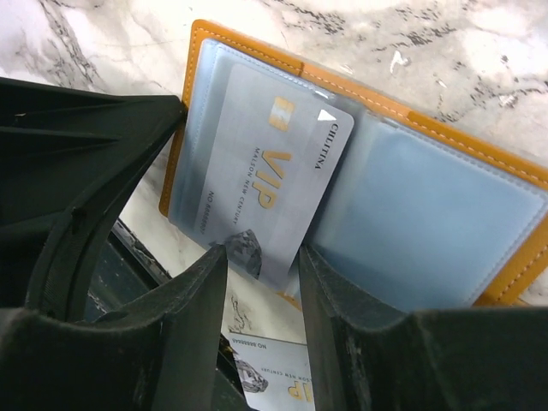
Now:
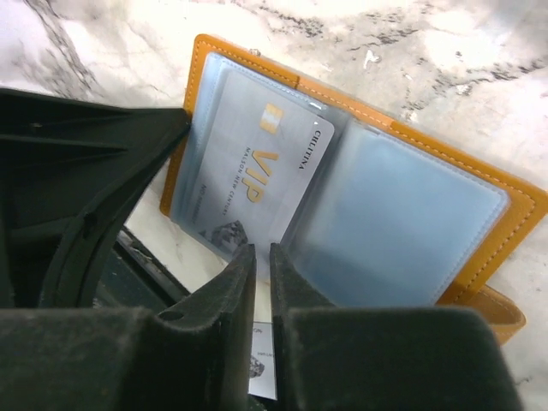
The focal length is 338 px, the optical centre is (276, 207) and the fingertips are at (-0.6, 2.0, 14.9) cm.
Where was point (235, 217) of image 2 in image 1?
[247, 226]
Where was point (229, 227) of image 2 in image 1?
[240, 236]
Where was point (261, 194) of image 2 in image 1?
[274, 199]
